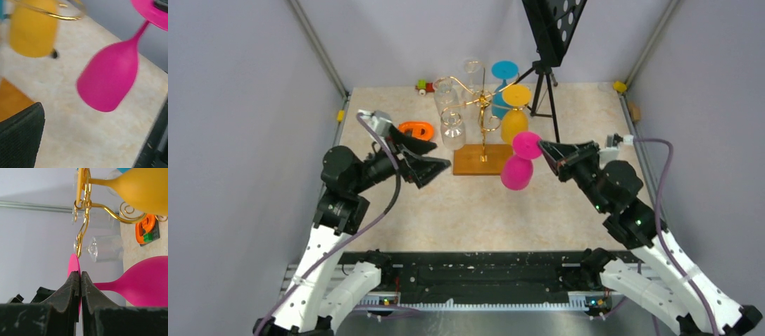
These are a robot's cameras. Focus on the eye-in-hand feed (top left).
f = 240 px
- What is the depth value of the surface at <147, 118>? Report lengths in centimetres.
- 67.2cm.
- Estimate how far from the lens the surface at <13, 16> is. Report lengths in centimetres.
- 37.5cm.
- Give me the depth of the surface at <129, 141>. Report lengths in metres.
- 0.602m.
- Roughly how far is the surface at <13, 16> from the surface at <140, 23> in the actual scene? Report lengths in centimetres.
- 60.5cm.
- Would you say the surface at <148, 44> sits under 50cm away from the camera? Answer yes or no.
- No.
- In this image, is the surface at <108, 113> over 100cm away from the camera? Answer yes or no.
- No.
